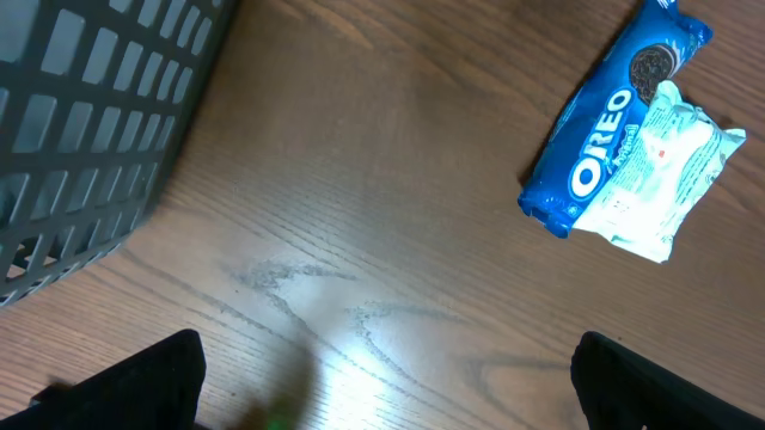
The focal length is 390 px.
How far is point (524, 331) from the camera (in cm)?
34.7
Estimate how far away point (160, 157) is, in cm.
29.1
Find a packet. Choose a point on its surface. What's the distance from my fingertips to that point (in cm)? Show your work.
Where the fingertips would meet: pixel (381, 353), depth ~ 9.5 cm
Packet: pixel (593, 136), depth ~ 28.9 cm
Forward = object depth - fingertip depth = 28.9 - 9.5 = 19.4 cm
Right of the fingertips ~ 15.7 cm
Down from the fingertips ~ -9.3 cm
Straight-line distance = sqrt(forward**2 + right**2 + down**2) = sqrt(19.4**2 + 15.7**2 + (-9.3)**2) = 26.6 cm
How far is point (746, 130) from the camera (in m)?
0.322
